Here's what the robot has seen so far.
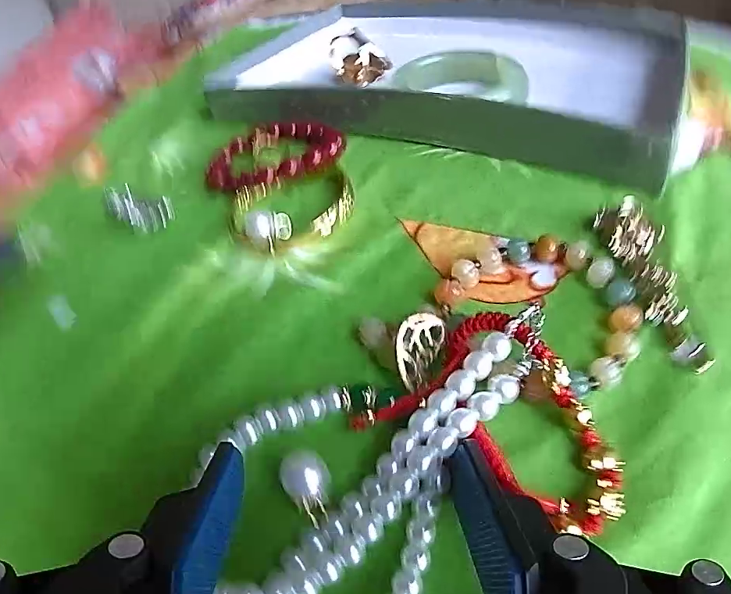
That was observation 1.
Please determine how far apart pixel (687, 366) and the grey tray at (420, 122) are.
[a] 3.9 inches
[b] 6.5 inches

b

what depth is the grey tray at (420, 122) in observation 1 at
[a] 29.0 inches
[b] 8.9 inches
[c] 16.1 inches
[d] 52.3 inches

b

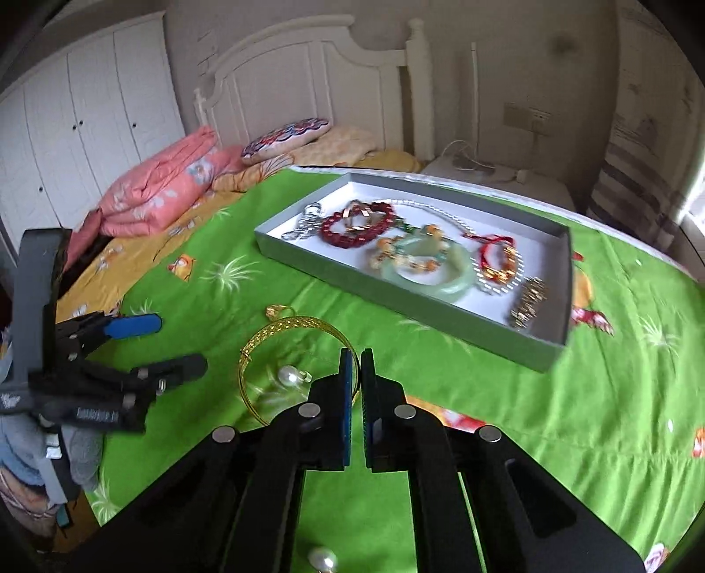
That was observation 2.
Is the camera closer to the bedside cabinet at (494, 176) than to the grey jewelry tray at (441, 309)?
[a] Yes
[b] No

b

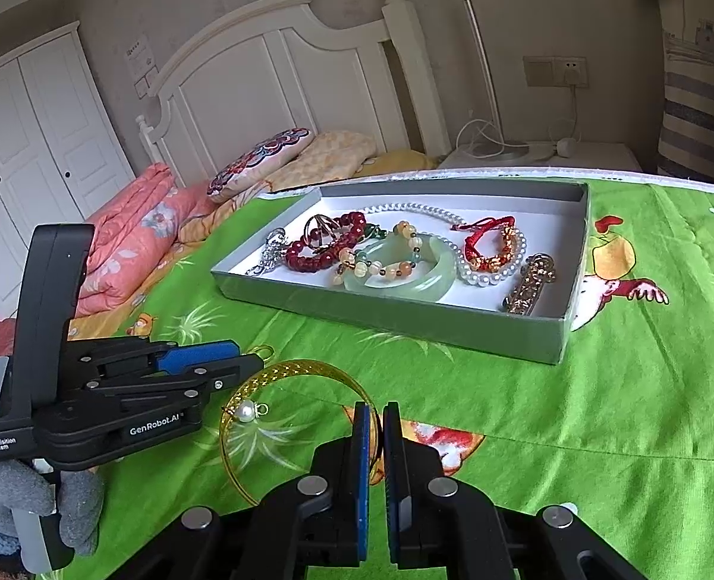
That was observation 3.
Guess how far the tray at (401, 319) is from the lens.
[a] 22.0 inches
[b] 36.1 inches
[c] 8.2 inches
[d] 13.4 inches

c

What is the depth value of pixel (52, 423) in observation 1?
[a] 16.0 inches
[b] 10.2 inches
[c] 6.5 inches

c

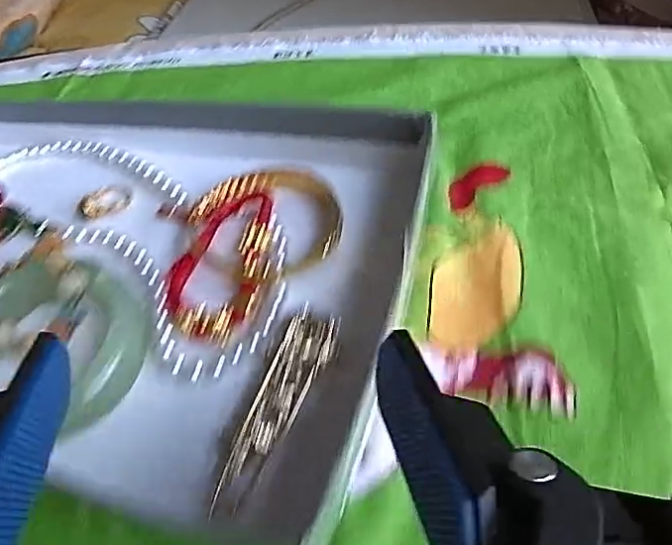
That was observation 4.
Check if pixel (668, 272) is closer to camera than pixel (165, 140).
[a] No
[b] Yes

b

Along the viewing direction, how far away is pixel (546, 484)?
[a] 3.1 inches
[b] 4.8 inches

a

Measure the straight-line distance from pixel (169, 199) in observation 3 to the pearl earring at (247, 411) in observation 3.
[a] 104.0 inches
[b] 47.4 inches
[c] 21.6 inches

b

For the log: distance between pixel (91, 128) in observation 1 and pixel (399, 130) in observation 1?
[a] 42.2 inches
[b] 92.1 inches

a

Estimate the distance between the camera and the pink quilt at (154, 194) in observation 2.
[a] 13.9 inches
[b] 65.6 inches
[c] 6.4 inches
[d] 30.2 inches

d

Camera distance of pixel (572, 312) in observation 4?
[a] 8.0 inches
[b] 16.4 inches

a

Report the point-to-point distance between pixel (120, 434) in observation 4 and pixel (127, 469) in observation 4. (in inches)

0.5 inches.

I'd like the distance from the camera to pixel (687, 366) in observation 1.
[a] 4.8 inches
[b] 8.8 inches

a

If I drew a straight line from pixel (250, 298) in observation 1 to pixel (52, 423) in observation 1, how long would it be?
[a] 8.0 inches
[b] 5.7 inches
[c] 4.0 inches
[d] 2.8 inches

c

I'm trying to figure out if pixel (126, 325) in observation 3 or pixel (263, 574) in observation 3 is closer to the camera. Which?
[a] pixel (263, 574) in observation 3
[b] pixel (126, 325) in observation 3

a

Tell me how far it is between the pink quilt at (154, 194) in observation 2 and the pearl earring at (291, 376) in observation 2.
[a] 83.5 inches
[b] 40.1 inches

b

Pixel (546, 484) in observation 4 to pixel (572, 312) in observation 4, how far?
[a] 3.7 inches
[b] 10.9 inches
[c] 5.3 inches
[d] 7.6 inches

c

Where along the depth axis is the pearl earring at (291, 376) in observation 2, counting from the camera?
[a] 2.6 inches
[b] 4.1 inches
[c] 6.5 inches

c

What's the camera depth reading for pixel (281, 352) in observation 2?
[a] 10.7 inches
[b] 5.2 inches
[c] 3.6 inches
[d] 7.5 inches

d

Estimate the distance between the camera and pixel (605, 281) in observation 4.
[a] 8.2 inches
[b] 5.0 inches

a

